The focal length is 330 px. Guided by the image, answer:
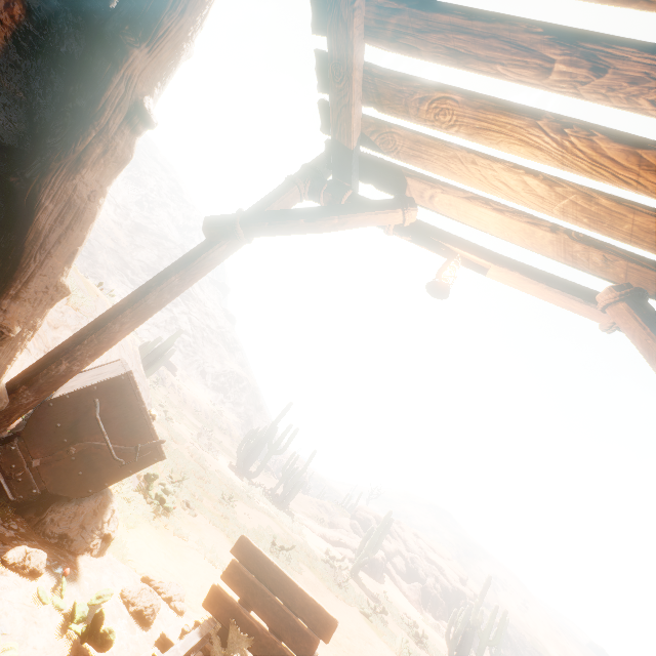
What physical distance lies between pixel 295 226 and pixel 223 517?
9251 mm

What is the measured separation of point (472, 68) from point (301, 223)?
182cm

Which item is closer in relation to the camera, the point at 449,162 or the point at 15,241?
the point at 15,241

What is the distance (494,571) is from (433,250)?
305 ft

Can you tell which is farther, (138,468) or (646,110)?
(138,468)

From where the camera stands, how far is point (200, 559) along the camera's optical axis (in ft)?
19.1

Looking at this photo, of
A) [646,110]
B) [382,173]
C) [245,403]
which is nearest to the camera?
[646,110]

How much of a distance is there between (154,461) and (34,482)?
3.07 ft

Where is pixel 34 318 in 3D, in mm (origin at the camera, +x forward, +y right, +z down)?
(2037, -1824, -60)

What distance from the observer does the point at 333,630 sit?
2928mm

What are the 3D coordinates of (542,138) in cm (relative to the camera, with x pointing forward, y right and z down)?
(247, 162, -142)

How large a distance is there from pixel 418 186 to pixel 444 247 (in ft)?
2.27

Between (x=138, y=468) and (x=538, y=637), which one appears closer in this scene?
(x=138, y=468)

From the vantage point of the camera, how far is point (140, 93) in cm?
192

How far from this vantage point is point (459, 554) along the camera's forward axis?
70.1m

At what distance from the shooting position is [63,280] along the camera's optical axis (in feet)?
6.83

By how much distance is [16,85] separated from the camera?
171cm

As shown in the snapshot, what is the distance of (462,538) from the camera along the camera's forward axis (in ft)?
258

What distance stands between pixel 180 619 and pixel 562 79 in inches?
225

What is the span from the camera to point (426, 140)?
3.01 m

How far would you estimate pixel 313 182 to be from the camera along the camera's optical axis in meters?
3.88

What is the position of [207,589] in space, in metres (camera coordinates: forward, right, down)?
(5.02, -1.84, 4.01)

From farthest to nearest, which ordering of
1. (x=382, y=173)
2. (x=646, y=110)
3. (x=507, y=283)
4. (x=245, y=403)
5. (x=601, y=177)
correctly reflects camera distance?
(x=245, y=403) > (x=382, y=173) > (x=507, y=283) > (x=601, y=177) > (x=646, y=110)
